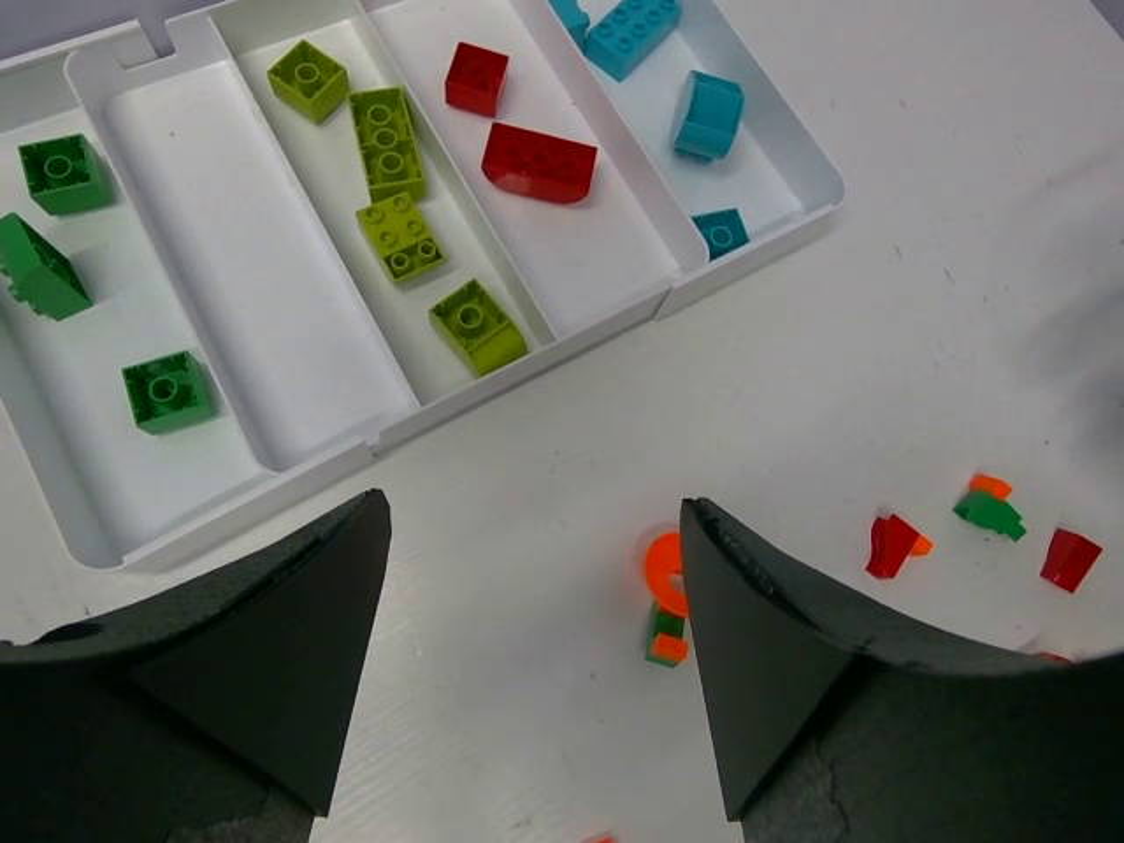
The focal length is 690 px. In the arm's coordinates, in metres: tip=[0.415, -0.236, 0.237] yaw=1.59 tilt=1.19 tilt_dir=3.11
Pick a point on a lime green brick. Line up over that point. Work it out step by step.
Lime green brick: pixel (469, 320)
Spot straight below the gripper: (494, 585)
Offset right in the picture ≈ -0.020 m
Offset up in the picture ≈ 0.140 m
Picture right, in the arm's axes = (cos(yaw), sin(yaw)) = (cos(1.59), sin(1.59)) = (-0.019, 1.000)
Picture up, in the arm's axes = (-sin(yaw), cos(yaw)) = (-1.000, -0.019)
Move = offset right · picture right + offset up · picture up = -0.020 · (-0.019, 1.000) + 0.140 · (-1.000, -0.019) = (-0.140, -0.023) m
New position = tip + move = (0.415, -0.236) + (-0.140, -0.023) = (0.275, -0.259) m
Length of the move = √((-0.140)² + (-0.023)²) = 0.142 m
Lined up already (within 0.02 m)? 0.142 ≥ 0.02, so no
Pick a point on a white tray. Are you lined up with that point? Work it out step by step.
White tray: pixel (232, 255)
Spot straight below the gripper: (494, 585)
Offset right in the picture ≈ -0.154 m
Offset up in the picture ≈ 0.175 m
Picture right, in the arm's axes = (cos(yaw), sin(yaw)) = (cos(1.59), sin(1.59)) = (-0.019, 1.000)
Picture up, in the arm's axes = (-sin(yaw), cos(yaw)) = (-1.000, -0.019)
Move = offset right · picture right + offset up · picture up = -0.154 · (-0.019, 1.000) + 0.175 · (-1.000, -0.019) = (-0.172, -0.157) m
New position = tip + move = (0.415, -0.236) + (-0.172, -0.157) = (0.243, -0.393) m
Length of the move = √((-0.172)² + (-0.157)²) = 0.233 m
Lined up (within 0.02 m)? 0.233 ≥ 0.02, so no
